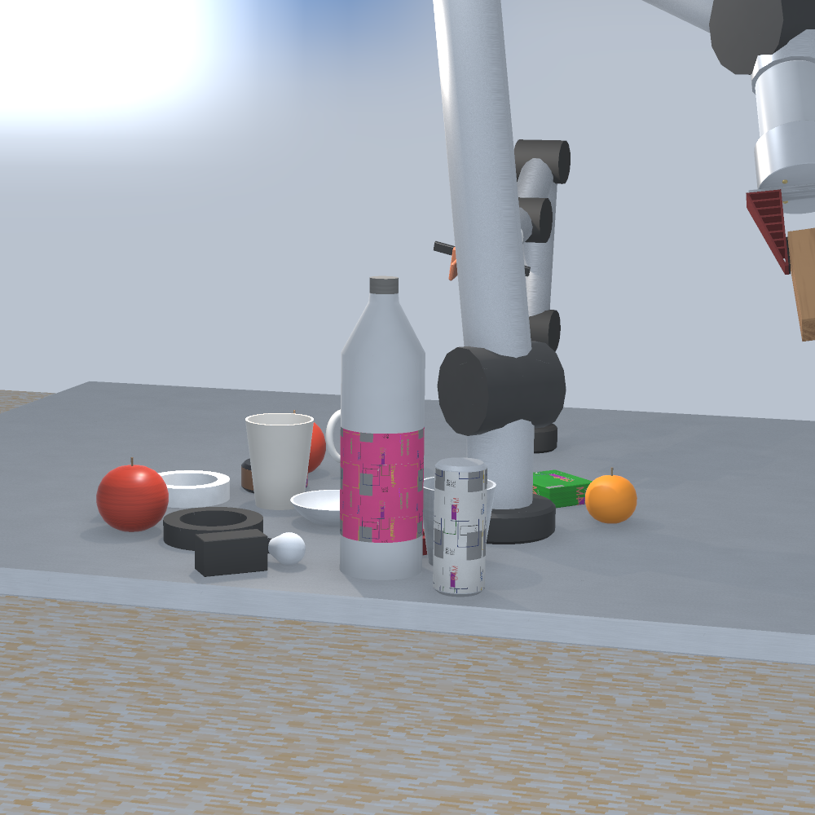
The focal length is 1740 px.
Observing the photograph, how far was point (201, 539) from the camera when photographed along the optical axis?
181.5 centimetres

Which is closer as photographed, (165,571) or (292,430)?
(165,571)

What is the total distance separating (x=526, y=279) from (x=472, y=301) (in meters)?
0.503

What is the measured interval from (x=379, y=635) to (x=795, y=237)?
97.31 inches

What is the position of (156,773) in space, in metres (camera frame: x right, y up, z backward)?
(-0.446, -0.651, -3.100)

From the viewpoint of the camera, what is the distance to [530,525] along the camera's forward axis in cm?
196.7

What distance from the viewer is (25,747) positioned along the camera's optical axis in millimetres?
3216

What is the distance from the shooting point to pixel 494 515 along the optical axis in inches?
77.10

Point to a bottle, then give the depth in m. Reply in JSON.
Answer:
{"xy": [382, 441], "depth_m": 1.787}

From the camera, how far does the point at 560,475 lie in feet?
7.242

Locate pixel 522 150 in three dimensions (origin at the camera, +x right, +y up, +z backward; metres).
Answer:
(0.162, 0.361, -2.446)

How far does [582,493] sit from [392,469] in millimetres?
438

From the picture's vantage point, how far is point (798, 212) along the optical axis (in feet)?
5.431

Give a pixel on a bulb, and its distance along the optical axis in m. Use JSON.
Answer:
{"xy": [287, 548], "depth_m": 1.847}

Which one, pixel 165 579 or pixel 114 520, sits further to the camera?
pixel 114 520

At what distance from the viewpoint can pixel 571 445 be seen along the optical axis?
2539mm

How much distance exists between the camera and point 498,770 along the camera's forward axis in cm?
313.7

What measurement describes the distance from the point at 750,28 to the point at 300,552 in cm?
70.5

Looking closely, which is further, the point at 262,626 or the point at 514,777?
the point at 262,626
